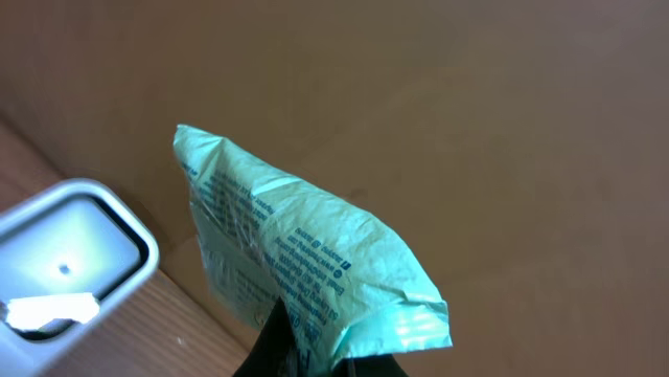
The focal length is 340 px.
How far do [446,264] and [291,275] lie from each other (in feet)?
0.657

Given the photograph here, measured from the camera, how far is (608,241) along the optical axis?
0.671ft

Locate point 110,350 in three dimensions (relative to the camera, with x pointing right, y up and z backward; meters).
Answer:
(-0.187, -0.137, -0.283)

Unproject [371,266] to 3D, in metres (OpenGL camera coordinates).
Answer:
(0.009, -0.017, -0.072)

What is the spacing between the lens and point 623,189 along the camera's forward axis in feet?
0.613

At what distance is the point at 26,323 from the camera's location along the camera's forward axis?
0.207 meters

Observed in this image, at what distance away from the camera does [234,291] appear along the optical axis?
0.344ft

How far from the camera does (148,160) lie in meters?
0.294

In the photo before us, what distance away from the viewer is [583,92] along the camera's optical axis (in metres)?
0.170

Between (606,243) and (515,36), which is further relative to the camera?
(606,243)

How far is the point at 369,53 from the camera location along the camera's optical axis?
19.4 cm

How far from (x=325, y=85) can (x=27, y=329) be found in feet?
0.775

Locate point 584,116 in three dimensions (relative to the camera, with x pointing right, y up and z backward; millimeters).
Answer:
(132, 37, -175)

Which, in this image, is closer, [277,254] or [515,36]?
[277,254]

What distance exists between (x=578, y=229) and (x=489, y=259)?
5.6cm

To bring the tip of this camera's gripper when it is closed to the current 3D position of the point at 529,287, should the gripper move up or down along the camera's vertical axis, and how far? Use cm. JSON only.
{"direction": "down", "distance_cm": 3.6}

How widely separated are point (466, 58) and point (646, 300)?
194mm

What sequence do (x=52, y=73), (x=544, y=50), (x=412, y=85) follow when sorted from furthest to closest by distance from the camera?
1. (x=52, y=73)
2. (x=412, y=85)
3. (x=544, y=50)

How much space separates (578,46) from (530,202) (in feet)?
0.294

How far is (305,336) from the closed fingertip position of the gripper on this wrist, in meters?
0.025

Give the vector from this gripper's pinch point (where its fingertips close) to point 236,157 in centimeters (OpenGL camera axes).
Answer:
(-2.8, 4.4, -0.5)

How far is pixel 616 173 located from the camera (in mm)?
184

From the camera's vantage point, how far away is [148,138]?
0.922 ft

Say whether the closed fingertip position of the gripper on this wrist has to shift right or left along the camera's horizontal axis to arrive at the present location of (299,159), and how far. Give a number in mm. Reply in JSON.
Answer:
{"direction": "left", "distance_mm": 23}

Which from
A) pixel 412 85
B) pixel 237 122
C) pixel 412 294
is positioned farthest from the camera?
pixel 237 122

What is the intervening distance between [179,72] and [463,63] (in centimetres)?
19.0
